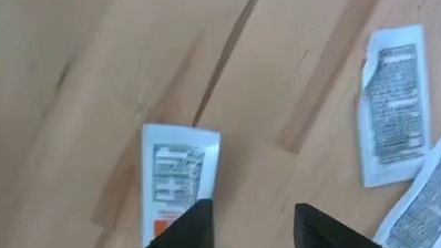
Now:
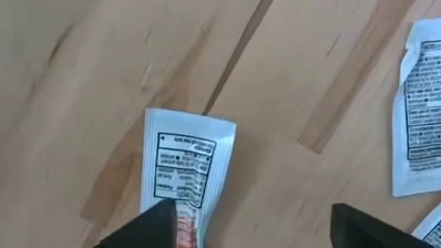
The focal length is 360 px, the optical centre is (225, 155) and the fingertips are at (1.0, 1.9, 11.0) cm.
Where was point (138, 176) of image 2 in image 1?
[139, 183]
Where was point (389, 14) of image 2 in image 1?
[349, 28]
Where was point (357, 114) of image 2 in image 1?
[328, 116]
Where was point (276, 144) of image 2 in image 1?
[258, 147]
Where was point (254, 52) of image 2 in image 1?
[234, 68]
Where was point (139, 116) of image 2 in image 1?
[137, 129]
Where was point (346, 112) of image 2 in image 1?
[317, 116]
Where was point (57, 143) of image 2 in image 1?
[67, 158]
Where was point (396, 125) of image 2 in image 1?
[362, 125]
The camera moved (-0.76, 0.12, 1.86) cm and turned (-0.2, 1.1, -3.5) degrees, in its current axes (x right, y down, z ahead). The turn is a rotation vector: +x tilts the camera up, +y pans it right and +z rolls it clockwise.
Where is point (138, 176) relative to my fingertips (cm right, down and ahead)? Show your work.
In image 1: (139, 183)
Lens distortion: small
Without the rotation = (139, 183) rotated by (0.2, -1.1, 3.5) degrees = (130, 176)
Parallax in x = 130 - 138 = -8 px, too small to triangulate
Depth ~ 13.1 cm
Right of the camera = (x - centre x) * depth / focal length = (138 - 225) * 13.1 / 360 = -3.2 cm
Down from the camera = (y - centre y) * depth / focal length = (176 - 155) * 13.1 / 360 = 0.8 cm
From the fingertips = (right, down, depth) - fingertips = (-3.2, 0.8, 13.1) - (1.0, 1.9, 11.0) = (-4.2, -1.1, 2.1) cm
Between the fingers? no
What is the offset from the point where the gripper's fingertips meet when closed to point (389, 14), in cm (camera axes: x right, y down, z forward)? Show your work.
In image 1: (349, 28)
Lens distortion: small
Without the rotation = (349, 28) rotated by (0.2, -1.1, 3.5) degrees = (349, 35)
Parallax in x = 349 - 389 = -40 px
Pixels from centre = 349 - 225 = 124 px
Depth = (focal length * move right - pixels from centre * move ahead) / parallax = (360 * (-0.76) - 124 * 1.86) / (-40) = (-273.6 - 230.64) / (-40) = -504.24 / (-40) = 12.6 cm
Right of the camera = (x - centre x) * depth / focal length = (389 - 225) * 12.6 / 360 = 5.7 cm
Down from the camera = (y - centre y) * depth / focal length = (14 - 155) * 12.6 / 360 = -4.9 cm
From the fingertips = (right, down, depth) - fingertips = (5.7, -4.9, 12.6) - (1.0, 1.9, 11.0) = (4.7, -6.8, 1.6) cm
Between the fingers? no
